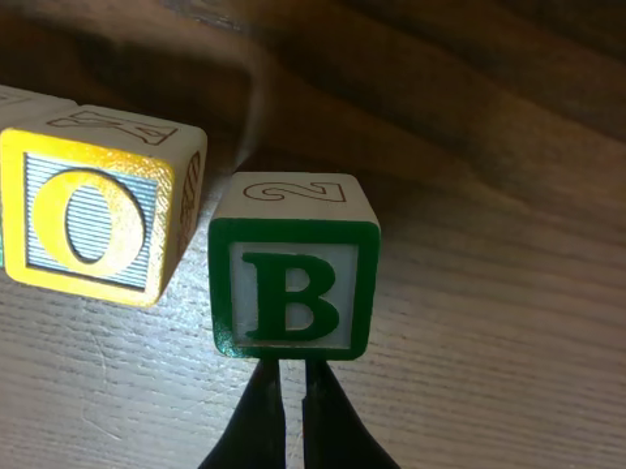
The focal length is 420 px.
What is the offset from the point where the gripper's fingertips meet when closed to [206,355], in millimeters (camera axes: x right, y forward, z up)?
(-23, 26, -1)

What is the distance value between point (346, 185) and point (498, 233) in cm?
4.4

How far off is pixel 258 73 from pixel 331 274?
47 mm

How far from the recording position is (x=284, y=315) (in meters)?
0.078

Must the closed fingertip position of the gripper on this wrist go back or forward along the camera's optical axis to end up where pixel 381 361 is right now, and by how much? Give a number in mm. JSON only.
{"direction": "forward", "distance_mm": 29}

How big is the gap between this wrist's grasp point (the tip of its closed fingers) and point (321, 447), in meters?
0.037

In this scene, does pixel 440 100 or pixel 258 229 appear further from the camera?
pixel 440 100

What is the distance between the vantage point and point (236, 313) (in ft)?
0.254

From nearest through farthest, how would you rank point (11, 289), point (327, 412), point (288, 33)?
1. point (327, 412)
2. point (288, 33)
3. point (11, 289)

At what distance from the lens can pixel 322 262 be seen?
7.5 cm

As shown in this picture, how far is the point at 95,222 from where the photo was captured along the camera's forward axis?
0.232 ft

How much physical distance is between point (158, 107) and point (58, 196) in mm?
34

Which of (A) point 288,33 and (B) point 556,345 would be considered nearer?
(A) point 288,33

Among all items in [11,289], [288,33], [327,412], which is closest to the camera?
[327,412]

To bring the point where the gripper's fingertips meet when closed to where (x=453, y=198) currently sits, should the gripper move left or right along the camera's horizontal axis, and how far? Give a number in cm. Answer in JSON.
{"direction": "right", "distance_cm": 4.1}

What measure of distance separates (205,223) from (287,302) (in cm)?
3.8

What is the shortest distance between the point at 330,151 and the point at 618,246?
0.077 meters

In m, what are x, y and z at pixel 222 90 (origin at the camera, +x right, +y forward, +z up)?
(-0.020, 0.092, 0.032)

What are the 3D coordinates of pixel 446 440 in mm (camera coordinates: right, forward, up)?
(42, 137, -65)

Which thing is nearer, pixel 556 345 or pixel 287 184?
pixel 287 184

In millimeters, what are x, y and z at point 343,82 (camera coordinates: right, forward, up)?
(7, 93, 33)

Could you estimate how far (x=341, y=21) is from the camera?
88 mm

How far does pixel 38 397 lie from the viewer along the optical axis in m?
0.125

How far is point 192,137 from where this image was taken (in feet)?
0.270

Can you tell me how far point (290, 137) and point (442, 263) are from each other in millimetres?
51

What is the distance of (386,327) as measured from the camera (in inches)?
4.68

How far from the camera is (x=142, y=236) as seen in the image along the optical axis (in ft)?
0.237
